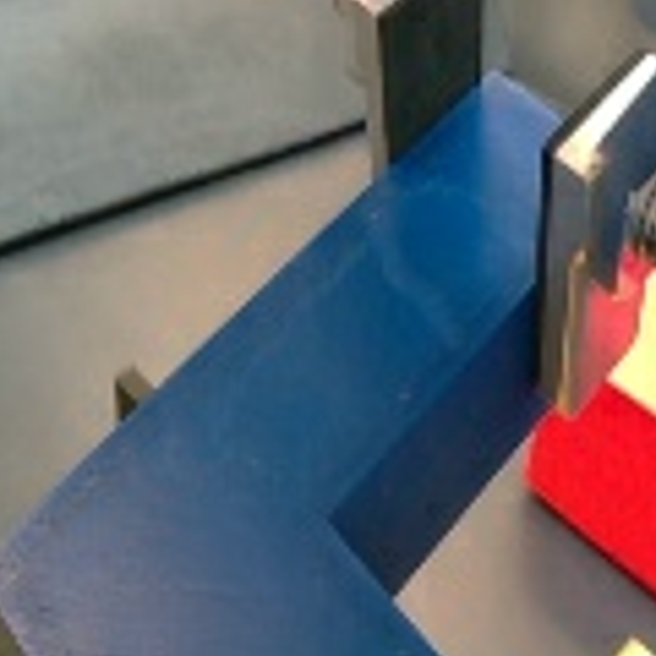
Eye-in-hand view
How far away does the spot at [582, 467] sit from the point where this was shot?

301 millimeters

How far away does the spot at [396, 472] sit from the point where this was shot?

127 millimeters

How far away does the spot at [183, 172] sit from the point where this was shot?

457 millimeters

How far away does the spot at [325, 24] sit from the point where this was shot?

535 millimeters

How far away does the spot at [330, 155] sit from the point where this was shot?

509 millimeters

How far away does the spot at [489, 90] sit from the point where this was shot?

159 millimeters

